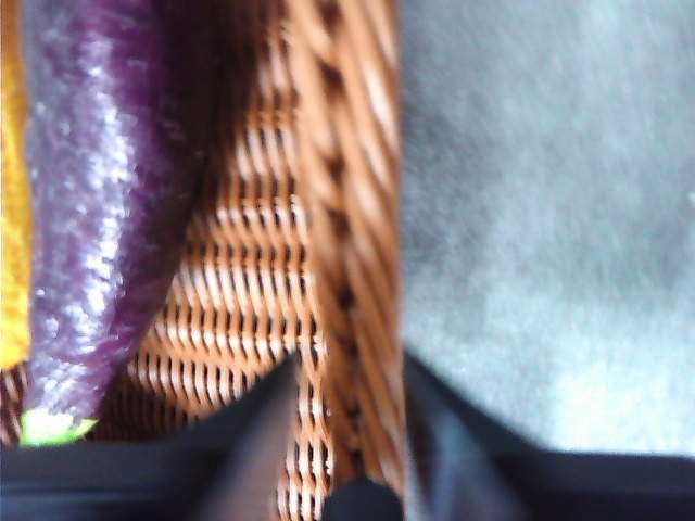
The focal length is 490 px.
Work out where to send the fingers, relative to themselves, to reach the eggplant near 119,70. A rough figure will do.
5 cm to the left, 7 cm up, 1 cm forward

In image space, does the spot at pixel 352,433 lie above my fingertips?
No

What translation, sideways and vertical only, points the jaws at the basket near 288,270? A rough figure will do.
2 cm to the left, 1 cm up

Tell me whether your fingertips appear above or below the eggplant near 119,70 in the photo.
Below

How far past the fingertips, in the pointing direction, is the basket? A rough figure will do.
Around 4 cm

